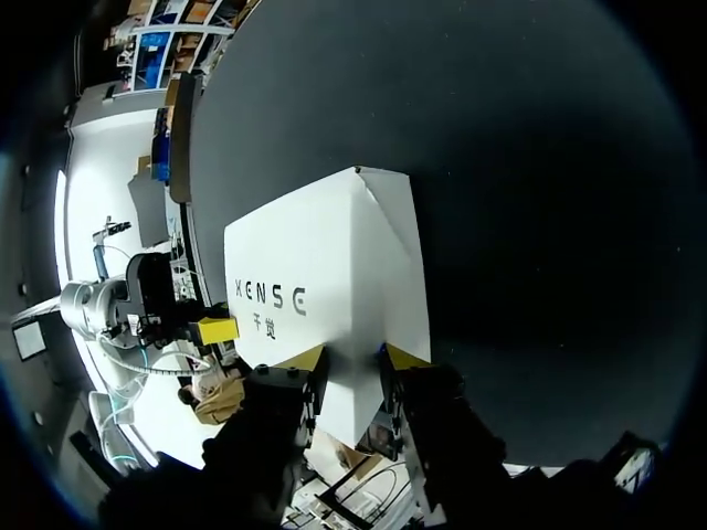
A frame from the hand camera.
Pixel (190, 410) has a depth from the camera of 2251 millimeters.
Relative to the camera, pixel (303, 81) sits at a depth of 164 millimeters.
The distance from the camera to pixel (231, 138) is 294 millimeters.
The estimated depth of pixel (415, 119) from the camera is 112 millimeters.
From the viewpoint of this photo, pixel (482, 103) is 85 millimeters away.
Judging by eye, pixel (213, 288) is 540 millimeters from the camera.
